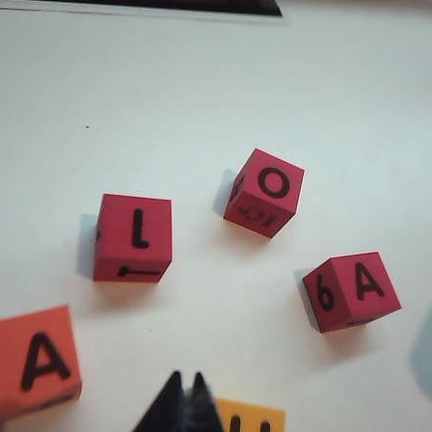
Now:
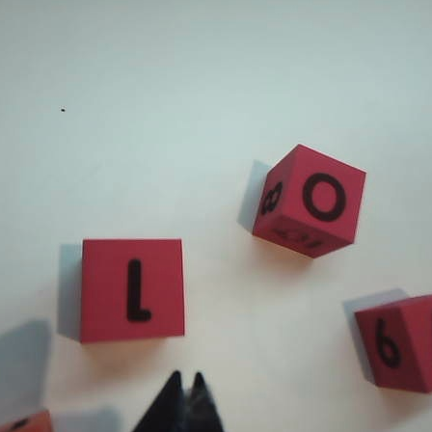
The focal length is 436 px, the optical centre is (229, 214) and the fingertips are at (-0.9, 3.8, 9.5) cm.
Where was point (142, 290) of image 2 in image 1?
[143, 229]
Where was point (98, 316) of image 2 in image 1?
[111, 242]
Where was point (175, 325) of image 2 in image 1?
[166, 253]
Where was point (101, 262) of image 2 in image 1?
[115, 208]
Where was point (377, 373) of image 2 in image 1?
[319, 320]
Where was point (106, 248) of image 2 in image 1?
[119, 200]
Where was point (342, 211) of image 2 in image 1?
[287, 192]
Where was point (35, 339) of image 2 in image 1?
[57, 276]
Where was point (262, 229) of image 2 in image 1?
[230, 212]
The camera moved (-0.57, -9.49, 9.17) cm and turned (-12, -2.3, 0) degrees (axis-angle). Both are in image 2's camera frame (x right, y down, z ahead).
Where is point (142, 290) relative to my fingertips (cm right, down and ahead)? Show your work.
Same point in image 1: (143, 229)
Lens distortion: small
Corrected for the turn = (143, 229) rotated by (12, 2.3, 0) degrees = (160, 137)
Shift in y = 137 − 290 = -153 px
Pixels from centre = 137 − 214 = -77 px
Depth = (focal length × move down − pixels from centre × move ahead) / shift = (436 × (-9.49) − (-77) × 9.17) / (-153) = (-4137.64 − (-706.09)) / (-153) = -3431.55 / (-153) = 22.4 cm
Right of the camera = (x − centre x) × depth / focal length = (142 − 229) × 22.4 / 436 = -4.5 cm
Down from the camera = (y − centre y) × depth / focal length = (290 − 214) × 22.4 / 436 = 3.9 cm
Offset = (right, down, depth) − fingertips = (-4.5, 3.9, 22.4) − (-0.9, 3.8, 9.5) = (-3.6, 0.1, 12.9) cm
Is that point where the fingertips would close? no
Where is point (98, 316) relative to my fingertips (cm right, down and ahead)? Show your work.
Same point in image 1: (111, 242)
Lens distortion: small
Corrected for the turn = (111, 242) rotated by (12, 2.3, 0) degrees = (129, 150)
Shift in y = 150 − 316 = -166 px
Pixels from centre = 150 − 214 = -64 px
Depth = (focal length × move down − pixels from centre × move ahead) / shift = (436 × (-9.49) − (-64) × 9.17) / (-166) = (-4137.64 − (-586.88)) / (-166) = -3550.76 / (-166) = 21.4 cm
Right of the camera = (x − centre x) × depth / focal length = (98 − 229) × 21.4 / 436 = -6.4 cm
Down from the camera = (y − centre y) × depth / focal length = (316 − 214) × 21.4 / 436 = 5.0 cm
Offset = (right, down, depth) − fingertips = (-6.4, 5.0, 21.4) − (-0.9, 3.8, 9.5) = (-5.5, 1.2, 11.9) cm
Is that point where the fingertips would close? no
